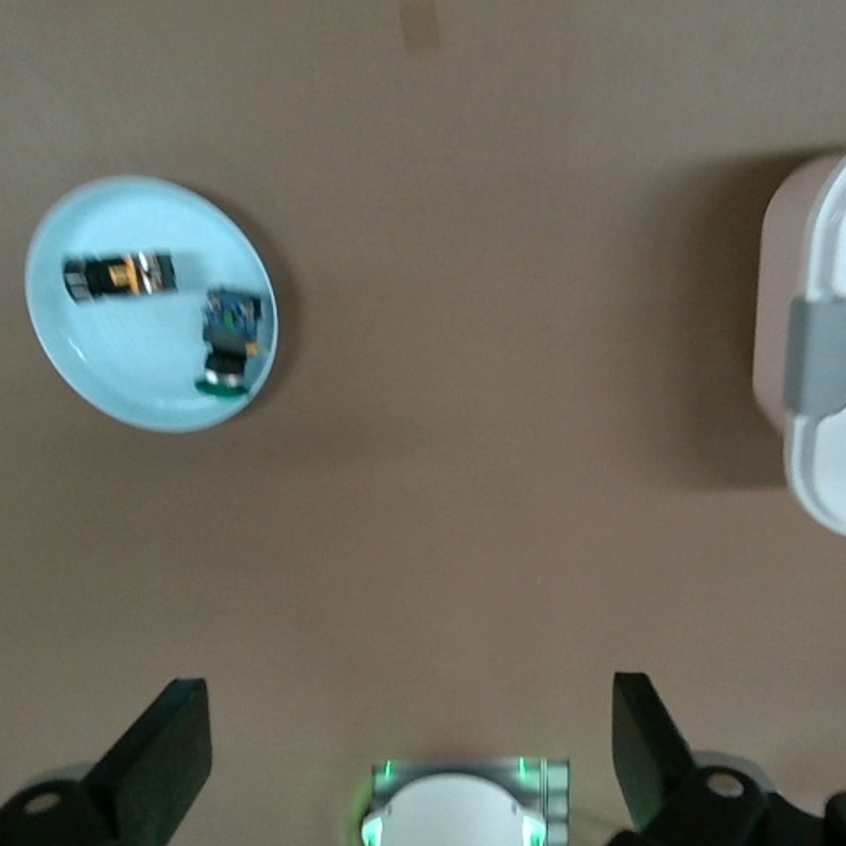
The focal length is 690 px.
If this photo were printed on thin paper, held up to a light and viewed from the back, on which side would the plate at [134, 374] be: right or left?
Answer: Right
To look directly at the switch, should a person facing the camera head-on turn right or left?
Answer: Right
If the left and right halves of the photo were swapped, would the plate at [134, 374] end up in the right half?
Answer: Yes
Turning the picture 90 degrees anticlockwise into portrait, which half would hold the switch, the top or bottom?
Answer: Bottom
